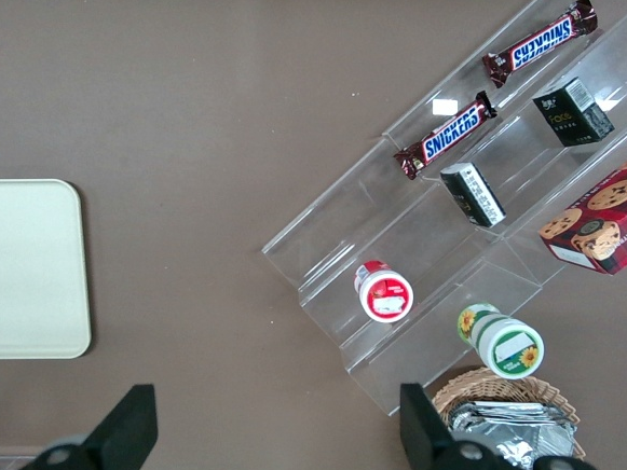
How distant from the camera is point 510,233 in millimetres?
536

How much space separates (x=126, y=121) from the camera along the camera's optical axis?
589 millimetres

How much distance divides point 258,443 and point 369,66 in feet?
1.888

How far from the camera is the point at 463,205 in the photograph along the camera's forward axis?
47.3cm

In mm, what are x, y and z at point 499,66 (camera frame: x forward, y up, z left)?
(528, 205, -225)

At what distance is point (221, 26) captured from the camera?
22.52 inches

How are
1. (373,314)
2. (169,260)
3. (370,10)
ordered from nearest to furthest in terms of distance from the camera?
(373,314) → (370,10) → (169,260)

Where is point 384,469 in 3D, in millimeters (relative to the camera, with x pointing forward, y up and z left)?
(660, -362, -110)

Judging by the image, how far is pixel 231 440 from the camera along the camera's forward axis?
2.141 feet

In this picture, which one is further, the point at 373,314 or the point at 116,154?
the point at 116,154

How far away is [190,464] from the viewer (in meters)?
0.657

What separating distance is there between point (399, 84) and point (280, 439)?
54.8 centimetres

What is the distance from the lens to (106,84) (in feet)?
1.910

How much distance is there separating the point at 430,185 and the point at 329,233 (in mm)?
153

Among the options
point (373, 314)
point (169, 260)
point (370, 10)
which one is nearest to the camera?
point (373, 314)

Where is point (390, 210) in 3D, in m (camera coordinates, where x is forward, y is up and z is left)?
(0.601, 0.034, -0.107)

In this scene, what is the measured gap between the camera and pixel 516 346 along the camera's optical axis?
14.89 inches

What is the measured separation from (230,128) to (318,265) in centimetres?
22.7

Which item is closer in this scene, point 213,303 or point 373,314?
point 373,314

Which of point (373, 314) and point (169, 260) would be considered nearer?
point (373, 314)

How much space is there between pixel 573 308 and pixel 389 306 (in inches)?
14.66

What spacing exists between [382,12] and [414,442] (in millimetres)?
575

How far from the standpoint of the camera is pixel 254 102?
585 mm
